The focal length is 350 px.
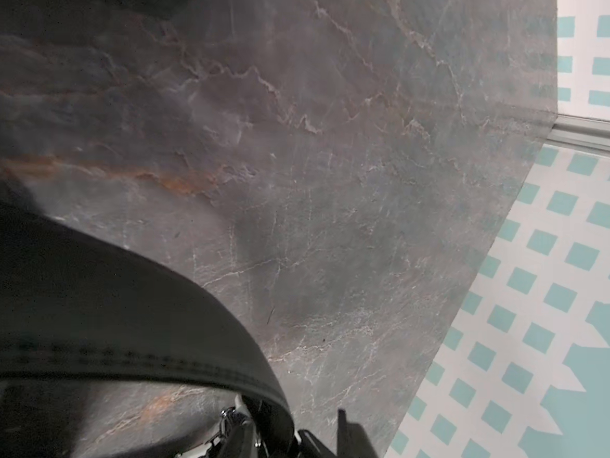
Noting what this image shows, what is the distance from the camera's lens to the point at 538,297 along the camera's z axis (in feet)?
1.667

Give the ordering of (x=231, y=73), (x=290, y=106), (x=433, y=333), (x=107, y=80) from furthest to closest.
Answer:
(x=433, y=333)
(x=290, y=106)
(x=231, y=73)
(x=107, y=80)

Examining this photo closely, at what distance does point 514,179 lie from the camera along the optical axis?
0.453m

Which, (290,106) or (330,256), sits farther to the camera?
(330,256)

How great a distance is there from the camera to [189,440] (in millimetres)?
179

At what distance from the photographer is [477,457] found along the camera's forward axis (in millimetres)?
487

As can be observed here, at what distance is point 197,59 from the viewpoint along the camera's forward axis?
0.395 feet

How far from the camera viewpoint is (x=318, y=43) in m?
0.156

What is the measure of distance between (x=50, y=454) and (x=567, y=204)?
629 mm

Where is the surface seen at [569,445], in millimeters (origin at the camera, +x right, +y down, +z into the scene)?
(332, 257, 440)

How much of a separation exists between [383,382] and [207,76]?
13.41 inches

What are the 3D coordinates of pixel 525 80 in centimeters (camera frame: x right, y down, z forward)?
(21.2, -13.3, 35.8)

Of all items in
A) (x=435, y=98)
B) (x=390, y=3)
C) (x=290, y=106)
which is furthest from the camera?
(x=435, y=98)

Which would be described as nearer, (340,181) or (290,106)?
(290,106)

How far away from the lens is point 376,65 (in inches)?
7.42

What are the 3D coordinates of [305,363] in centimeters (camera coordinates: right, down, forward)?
(0.0, 8.8, 23.8)

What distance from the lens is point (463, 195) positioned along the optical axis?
0.345 meters

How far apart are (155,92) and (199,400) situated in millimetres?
140

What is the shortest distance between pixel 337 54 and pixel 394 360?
0.991 feet

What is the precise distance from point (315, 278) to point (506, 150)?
291 mm

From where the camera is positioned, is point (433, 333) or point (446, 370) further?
point (446, 370)

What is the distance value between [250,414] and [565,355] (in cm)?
49.8

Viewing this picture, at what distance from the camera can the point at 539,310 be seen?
502mm
